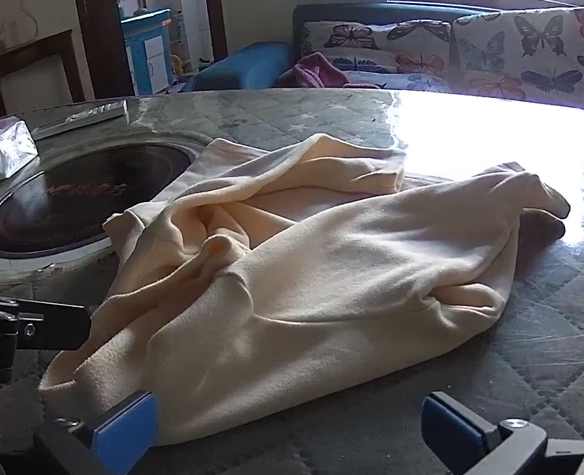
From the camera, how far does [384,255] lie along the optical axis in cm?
25.1

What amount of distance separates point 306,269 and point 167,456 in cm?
12.0

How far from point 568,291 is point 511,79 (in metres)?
1.643

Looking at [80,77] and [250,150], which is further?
[80,77]

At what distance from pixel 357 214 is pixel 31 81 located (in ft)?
9.204

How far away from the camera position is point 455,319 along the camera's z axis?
0.677ft

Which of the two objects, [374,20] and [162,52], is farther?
[162,52]

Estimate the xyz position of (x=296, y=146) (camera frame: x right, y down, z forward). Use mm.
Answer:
(3, -69, 344)

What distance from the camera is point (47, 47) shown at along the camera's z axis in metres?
2.097

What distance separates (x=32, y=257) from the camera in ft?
1.090

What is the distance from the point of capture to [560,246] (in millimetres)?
279

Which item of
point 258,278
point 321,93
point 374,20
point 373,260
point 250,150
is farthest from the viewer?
point 374,20

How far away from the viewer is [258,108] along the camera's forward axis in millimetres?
583

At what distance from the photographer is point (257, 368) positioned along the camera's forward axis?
19.5 centimetres

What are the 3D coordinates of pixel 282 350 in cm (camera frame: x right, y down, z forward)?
(-0.4, 5.0, 20.1)

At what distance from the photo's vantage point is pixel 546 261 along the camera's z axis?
266mm

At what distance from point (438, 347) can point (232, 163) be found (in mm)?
271

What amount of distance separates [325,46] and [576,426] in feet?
5.931

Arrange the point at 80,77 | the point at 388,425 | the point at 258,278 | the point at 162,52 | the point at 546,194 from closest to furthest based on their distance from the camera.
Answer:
the point at 388,425
the point at 258,278
the point at 546,194
the point at 80,77
the point at 162,52

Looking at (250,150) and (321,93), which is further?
(321,93)

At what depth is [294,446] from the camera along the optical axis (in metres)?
0.175

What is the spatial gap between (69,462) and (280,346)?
0.139 m

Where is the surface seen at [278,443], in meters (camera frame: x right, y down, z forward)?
(-0.006, 0.085, 0.177)
